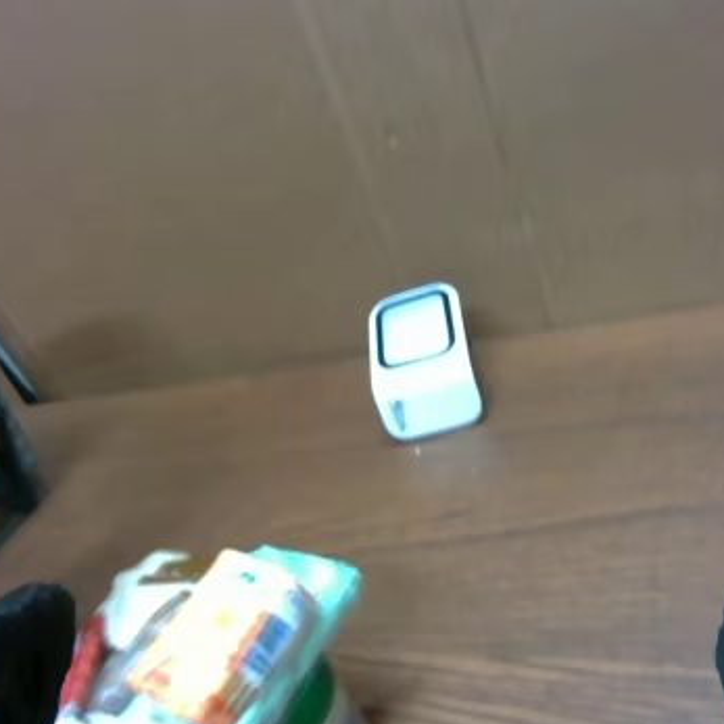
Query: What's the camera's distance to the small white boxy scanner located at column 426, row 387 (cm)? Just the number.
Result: 58.3
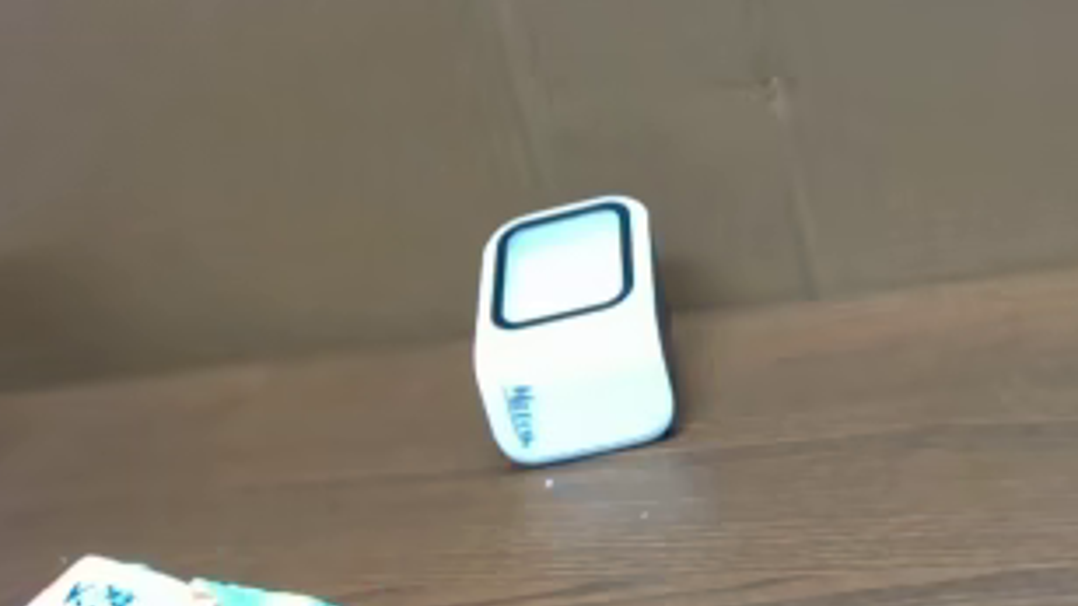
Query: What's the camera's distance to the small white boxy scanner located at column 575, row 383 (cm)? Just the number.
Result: 53.3
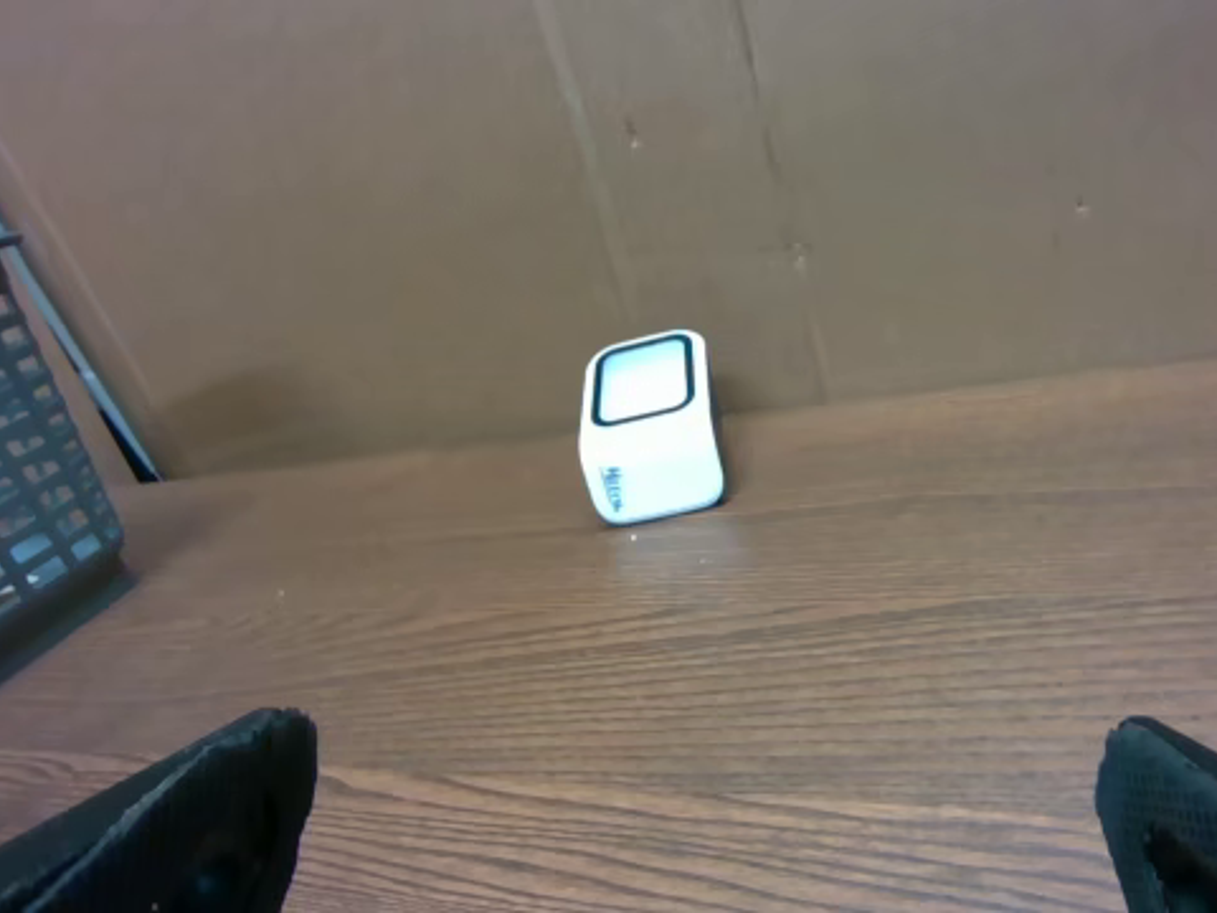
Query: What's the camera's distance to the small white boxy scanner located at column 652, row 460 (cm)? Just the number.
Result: 53.1
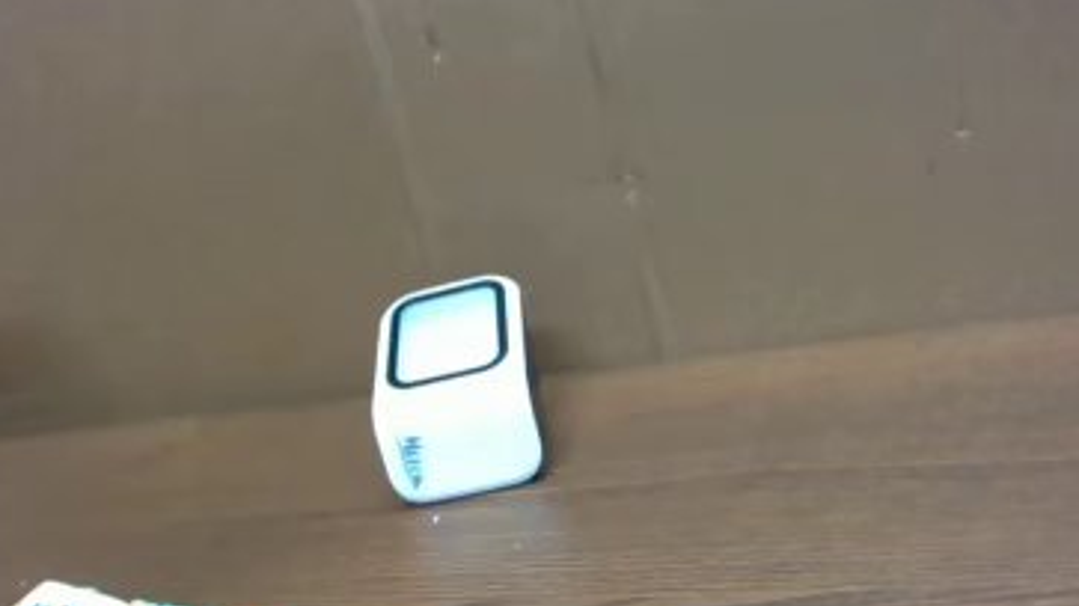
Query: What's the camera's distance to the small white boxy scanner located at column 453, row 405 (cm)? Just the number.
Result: 53.0
